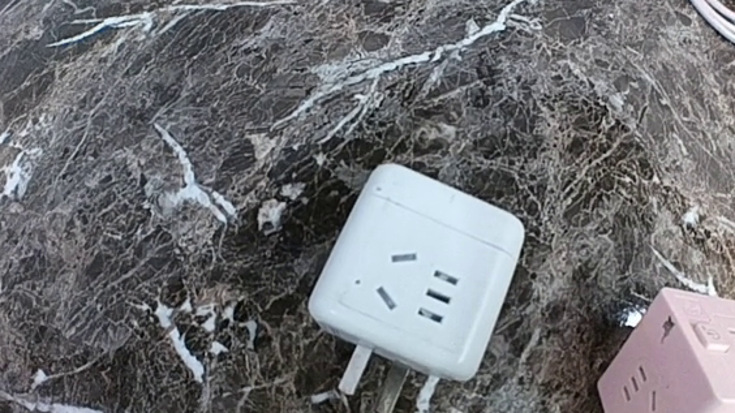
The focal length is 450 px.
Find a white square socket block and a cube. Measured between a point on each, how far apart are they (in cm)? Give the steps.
White square socket block: pixel (412, 285), depth ≈ 13.4 cm
Cube: pixel (699, 377), depth ≈ 11.9 cm
Gap in the image plane ≈ 9.9 cm
Depth gap = 13.4 - 11.9 = 1.5 cm
Total distance = √(gap in the image plane² + depth gap²) = √(9.9² + 1.5²) = 10.0 cm
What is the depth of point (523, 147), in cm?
22.1
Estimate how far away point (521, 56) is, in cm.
24.1
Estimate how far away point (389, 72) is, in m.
0.226
